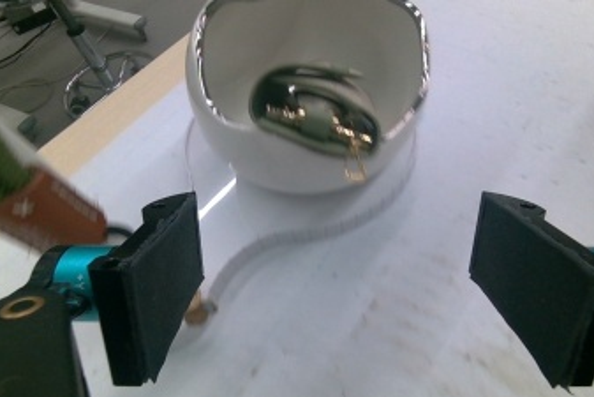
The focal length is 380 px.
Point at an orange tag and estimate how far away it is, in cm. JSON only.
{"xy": [36, 212], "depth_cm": 11.0}
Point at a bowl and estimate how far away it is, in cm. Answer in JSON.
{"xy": [230, 80], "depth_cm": 22.8}
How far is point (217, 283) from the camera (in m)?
0.23
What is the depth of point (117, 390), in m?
0.21
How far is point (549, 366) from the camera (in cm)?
7.9
